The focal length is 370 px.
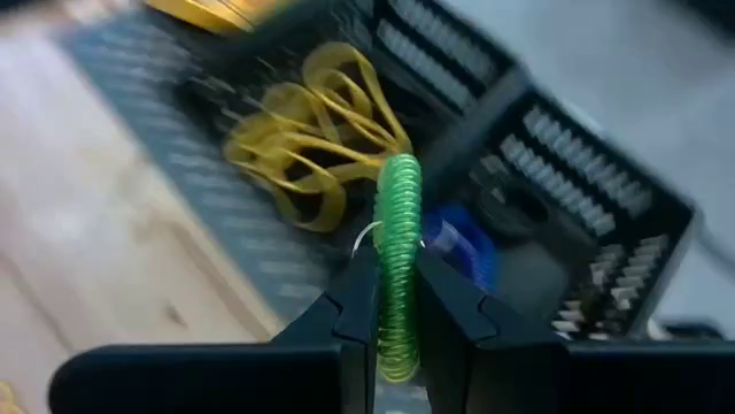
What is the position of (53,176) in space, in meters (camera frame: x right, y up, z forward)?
(-0.276, 0.026, 0.328)

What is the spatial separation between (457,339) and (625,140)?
188.1cm

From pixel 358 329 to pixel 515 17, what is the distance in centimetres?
206.3

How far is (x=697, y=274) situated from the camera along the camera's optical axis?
137.7 centimetres

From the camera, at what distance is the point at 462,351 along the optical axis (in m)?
0.064

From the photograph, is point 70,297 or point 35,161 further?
point 35,161

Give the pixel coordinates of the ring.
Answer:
[400,301]

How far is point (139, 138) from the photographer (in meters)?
0.353

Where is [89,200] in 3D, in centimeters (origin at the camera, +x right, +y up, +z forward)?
(-24.2, 0.5, 32.5)

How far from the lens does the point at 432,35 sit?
0.234m

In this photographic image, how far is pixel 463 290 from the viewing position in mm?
77

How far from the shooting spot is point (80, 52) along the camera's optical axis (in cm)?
38.0

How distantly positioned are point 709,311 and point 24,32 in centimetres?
192.0

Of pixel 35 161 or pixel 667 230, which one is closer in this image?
pixel 667 230

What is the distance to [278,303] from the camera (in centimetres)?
31.6

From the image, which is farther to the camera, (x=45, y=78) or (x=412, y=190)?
(x=45, y=78)

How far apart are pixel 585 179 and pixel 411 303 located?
6.93 inches

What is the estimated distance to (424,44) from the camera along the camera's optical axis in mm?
240
